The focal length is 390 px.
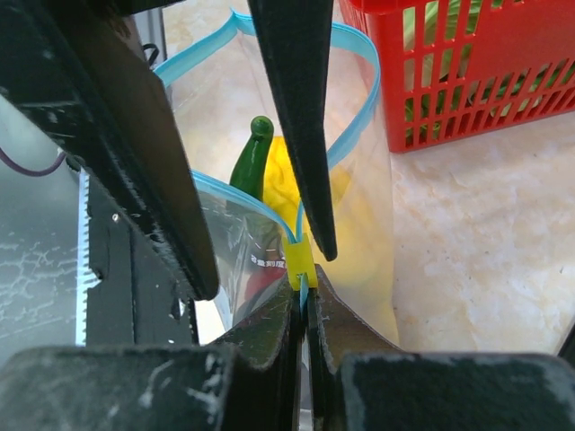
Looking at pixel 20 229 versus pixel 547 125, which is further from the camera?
pixel 20 229

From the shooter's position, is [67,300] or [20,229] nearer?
[67,300]

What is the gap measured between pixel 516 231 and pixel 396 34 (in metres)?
0.238

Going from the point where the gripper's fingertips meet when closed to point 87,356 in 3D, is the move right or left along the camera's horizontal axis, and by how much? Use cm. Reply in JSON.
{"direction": "left", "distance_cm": 2.4}

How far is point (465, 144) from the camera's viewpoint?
1.396 ft

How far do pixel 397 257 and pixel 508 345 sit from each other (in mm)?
128

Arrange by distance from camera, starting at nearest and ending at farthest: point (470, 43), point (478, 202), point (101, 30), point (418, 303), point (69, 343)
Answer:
point (101, 30)
point (470, 43)
point (418, 303)
point (478, 202)
point (69, 343)

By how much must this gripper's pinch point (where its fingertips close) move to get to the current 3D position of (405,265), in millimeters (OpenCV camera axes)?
(112, 29, 236)

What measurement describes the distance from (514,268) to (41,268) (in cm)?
52.1

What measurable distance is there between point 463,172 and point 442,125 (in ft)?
0.208

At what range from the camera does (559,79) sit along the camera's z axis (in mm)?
341

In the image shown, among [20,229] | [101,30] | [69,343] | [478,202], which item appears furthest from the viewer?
[20,229]

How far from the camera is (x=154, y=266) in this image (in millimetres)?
447

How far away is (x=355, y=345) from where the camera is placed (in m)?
0.076

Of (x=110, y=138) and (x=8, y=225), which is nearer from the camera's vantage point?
(x=110, y=138)

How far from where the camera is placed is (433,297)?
36.5 cm

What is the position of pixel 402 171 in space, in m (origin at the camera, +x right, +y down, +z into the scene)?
(0.129, -0.049, 0.429)

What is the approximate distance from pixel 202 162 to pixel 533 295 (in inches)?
15.58

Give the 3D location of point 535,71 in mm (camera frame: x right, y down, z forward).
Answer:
(218, -127, 325)

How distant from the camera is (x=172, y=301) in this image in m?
0.425

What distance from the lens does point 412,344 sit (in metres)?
0.352

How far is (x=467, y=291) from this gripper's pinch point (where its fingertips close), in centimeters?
27.3

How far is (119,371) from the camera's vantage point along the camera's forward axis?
0.033m

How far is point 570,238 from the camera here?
1.173 ft

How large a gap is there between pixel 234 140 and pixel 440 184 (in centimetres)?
25.8

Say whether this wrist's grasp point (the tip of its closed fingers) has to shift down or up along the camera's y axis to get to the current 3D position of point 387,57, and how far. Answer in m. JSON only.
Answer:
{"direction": "up", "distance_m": 0.137}

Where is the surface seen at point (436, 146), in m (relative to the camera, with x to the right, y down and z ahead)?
(0.170, -0.079, 0.433)
